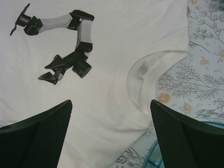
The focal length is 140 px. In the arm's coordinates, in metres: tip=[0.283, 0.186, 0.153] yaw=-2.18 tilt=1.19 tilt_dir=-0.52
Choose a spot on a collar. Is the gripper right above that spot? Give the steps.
Collar: pixel (140, 80)
Going straight down, the gripper lands at: (126, 115)
Gap right in the picture ≈ 0.030 m
Gap up in the picture ≈ 0.071 m
Picture right, in the arm's axes = (cos(yaw), sin(yaw)) = (cos(-2.18), sin(-2.18)) = (-0.572, -0.820)
Picture up, in the arm's axes = (-sin(yaw), cos(yaw)) = (0.820, -0.572)
Move = gap right × picture right + gap up × picture up = 0.030 × (-0.572, -0.820) + 0.071 × (0.820, -0.572) = (0.041, -0.065) m
Goal = tip + move = (0.283, 0.186) + (0.041, -0.065) = (0.324, 0.121) m
Length of the move = √(0.041² + (-0.065)²) = 0.077 m
Lined up (within 0.02 m)? 0.077 ≥ 0.02, so no
